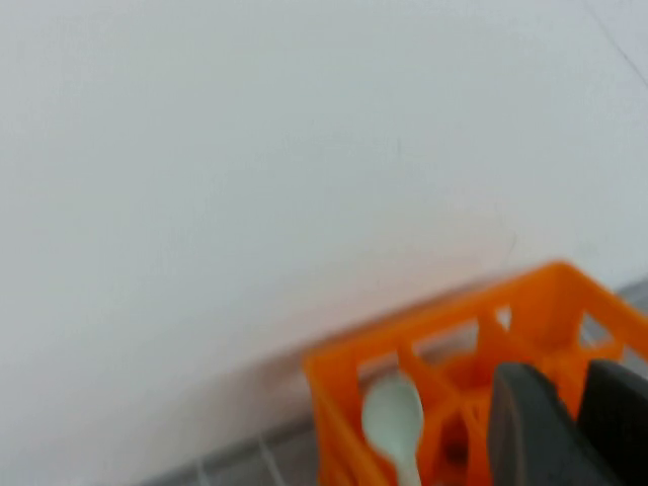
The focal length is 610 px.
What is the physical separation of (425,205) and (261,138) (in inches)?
5.52

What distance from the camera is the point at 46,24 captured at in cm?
26.7

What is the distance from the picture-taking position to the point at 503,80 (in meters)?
0.395

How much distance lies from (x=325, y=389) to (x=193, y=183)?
14.9 centimetres

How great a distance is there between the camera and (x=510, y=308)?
450mm

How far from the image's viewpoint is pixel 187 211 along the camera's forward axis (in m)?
0.345

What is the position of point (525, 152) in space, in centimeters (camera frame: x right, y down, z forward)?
(14.7, -7.1, 44.1)

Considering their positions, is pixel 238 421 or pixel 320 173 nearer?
pixel 320 173

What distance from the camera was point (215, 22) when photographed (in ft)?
0.978

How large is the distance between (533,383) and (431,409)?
0.277 m

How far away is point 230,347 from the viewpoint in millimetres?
425

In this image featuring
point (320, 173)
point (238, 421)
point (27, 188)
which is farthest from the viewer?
point (238, 421)

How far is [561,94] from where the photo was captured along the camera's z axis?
1.395 ft

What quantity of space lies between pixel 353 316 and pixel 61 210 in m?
0.225

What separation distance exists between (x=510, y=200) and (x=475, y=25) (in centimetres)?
14.9

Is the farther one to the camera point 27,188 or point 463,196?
point 463,196

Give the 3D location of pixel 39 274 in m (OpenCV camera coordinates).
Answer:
(-0.150, 0.013, 0.330)

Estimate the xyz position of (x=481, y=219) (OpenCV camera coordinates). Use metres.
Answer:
(0.121, -0.024, 0.461)

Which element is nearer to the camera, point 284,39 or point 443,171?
point 284,39

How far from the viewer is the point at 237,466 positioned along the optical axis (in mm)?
475

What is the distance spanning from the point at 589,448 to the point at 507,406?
1.3cm

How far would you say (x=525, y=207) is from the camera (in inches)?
18.71

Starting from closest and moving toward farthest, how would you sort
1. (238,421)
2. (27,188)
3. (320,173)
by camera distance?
(27,188)
(320,173)
(238,421)
